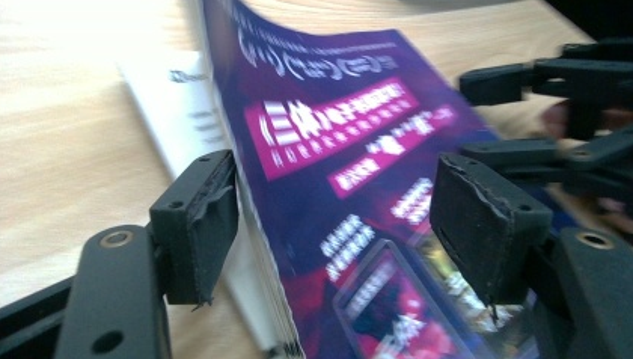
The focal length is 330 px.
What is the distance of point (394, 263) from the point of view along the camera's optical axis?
128mm

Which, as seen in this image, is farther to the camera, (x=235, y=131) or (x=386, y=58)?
(x=386, y=58)

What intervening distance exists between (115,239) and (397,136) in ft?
0.445

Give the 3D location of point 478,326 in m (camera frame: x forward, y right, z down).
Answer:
(0.126, 0.063, 0.057)

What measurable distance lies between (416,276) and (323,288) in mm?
40

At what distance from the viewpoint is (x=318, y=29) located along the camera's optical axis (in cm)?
21.5

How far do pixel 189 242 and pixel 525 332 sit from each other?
0.129 meters

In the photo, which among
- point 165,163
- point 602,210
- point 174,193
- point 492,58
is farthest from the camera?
point 492,58

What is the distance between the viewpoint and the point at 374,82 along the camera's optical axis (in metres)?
0.189

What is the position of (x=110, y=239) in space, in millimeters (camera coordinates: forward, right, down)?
(70, -44, 13)

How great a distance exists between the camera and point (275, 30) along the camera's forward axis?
18.1cm

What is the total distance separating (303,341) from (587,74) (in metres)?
0.196

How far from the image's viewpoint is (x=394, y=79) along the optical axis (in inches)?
7.77

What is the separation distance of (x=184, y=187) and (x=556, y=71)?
0.205 meters

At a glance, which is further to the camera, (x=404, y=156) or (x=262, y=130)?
(x=404, y=156)

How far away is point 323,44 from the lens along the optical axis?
0.190 meters

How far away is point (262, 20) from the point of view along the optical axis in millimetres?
186

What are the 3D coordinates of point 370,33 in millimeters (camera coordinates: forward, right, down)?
(217, 36, -97)

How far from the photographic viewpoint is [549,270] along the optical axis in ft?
0.216

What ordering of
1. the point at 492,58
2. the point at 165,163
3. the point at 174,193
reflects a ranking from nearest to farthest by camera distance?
1. the point at 174,193
2. the point at 165,163
3. the point at 492,58

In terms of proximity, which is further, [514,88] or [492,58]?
[492,58]

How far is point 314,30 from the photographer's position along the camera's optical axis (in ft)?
0.695

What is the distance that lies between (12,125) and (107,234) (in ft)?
0.274
